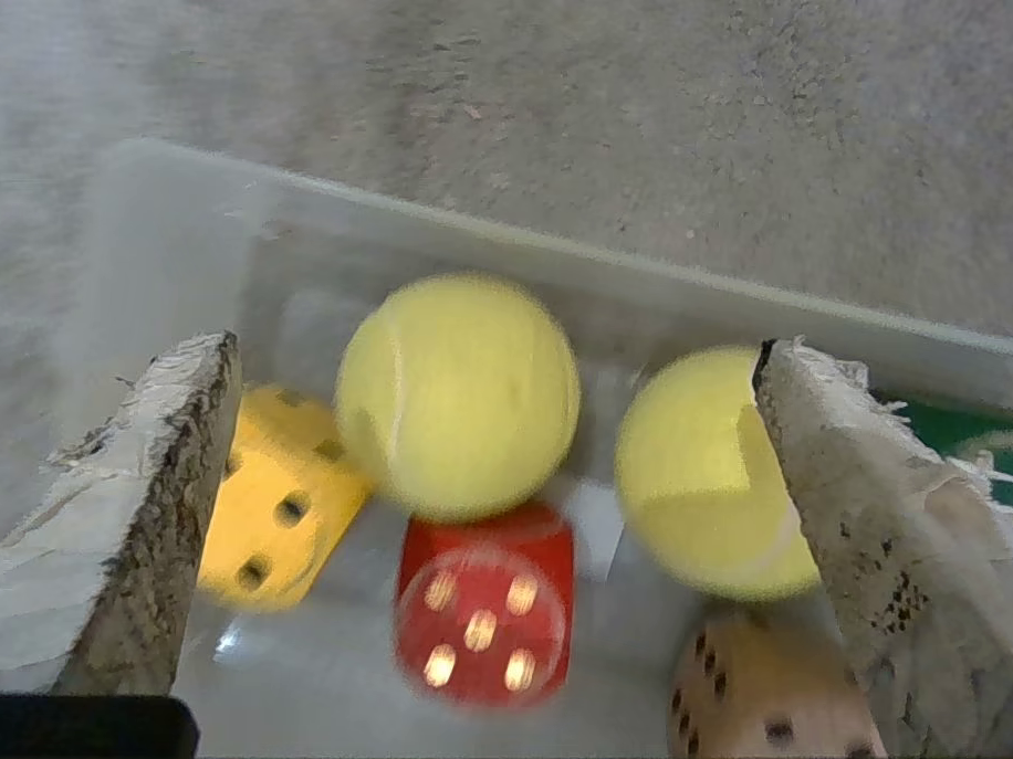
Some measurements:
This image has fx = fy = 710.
After a horizontal flip of the picture, which one should I tell a viewer is the leftmost, the yellow die @ (291, 495) or the yellow-green tennis ball?
A: the yellow-green tennis ball B: the yellow die
Answer: A
Would a block dropped immediately to the image-left of the yellow die @ (291, 495) crowd the space between the yellow die @ (291, 495) and the yellow-green tennis ball?
A: no B: yes
Answer: A
Would a gripper starting at the left edge of the image have less or more risk of hitting the pinkish-brown die @ (769, 697) than one at the right edge?
A: less B: more
Answer: A
A scan reads the image's pixels row by row starting from the bottom. Which does it reach first, the yellow-green tennis ball or the pinkish-brown die @ (769, 697)?
A: the yellow-green tennis ball B: the pinkish-brown die
Answer: B
Suppose the image is mirrored top-to-bottom; is the yellow die @ (291, 495) then positioned lower in it than the yellow-green tennis ball?
A: yes B: no
Answer: B
